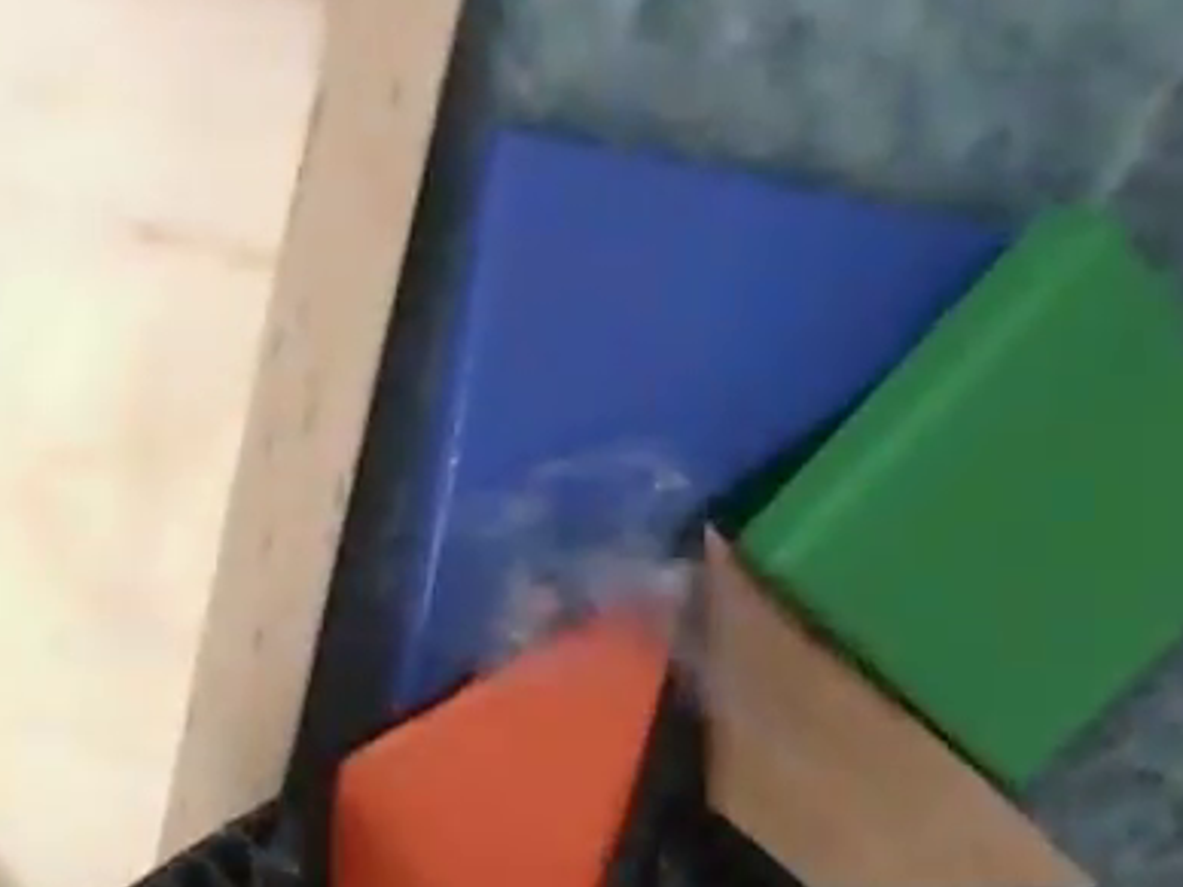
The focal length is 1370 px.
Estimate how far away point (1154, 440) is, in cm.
10.9
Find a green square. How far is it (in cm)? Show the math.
Pixel: (1022, 498)
Opposite edges: (904, 364), (1178, 638)
Size in pixels = √((1178 - 904)² + (638 - 364)²) = 387 px
Actual size ≈ 3.4 cm
Distance = focal length · actual size / size in pixels = 1370 · 3.4 / 387 = 12.0 cm
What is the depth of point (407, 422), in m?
0.119
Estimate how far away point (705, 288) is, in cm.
10.9
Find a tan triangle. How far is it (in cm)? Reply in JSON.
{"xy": [855, 784], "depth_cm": 11.9}
